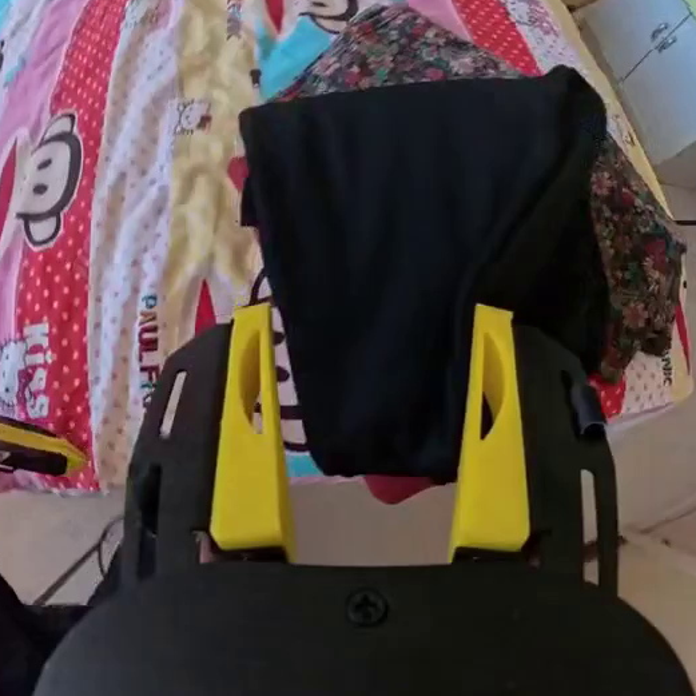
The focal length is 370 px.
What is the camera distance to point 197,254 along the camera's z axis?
395 mm

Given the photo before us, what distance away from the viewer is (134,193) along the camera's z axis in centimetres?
40.0

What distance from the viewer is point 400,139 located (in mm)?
247

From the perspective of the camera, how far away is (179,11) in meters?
0.413

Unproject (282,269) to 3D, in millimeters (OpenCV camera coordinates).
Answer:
(-44, -52, 242)

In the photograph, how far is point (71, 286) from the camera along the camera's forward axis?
37.9 centimetres

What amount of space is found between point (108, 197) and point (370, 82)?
1.206 feet

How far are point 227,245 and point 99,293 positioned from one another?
168 millimetres

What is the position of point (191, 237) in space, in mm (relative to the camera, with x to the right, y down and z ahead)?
(-182, -125, 397)

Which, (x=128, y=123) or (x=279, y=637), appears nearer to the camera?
(x=279, y=637)

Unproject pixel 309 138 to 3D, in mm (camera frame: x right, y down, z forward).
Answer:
(-31, -158, 255)

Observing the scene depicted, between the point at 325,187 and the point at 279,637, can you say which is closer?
the point at 279,637

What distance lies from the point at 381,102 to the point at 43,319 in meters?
0.445

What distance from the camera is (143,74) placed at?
1.331ft

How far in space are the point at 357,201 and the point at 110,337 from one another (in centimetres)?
32.3

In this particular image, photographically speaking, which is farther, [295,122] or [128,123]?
[128,123]

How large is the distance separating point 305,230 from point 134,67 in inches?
18.50

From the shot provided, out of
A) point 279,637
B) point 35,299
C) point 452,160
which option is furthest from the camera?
point 35,299

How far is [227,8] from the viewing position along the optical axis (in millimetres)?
425

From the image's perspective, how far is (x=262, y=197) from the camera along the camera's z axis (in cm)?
24.4

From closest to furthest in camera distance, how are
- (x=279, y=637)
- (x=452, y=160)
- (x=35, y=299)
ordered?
(x=279, y=637)
(x=452, y=160)
(x=35, y=299)

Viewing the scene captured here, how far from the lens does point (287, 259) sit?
0.799 ft

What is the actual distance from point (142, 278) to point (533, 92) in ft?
1.441
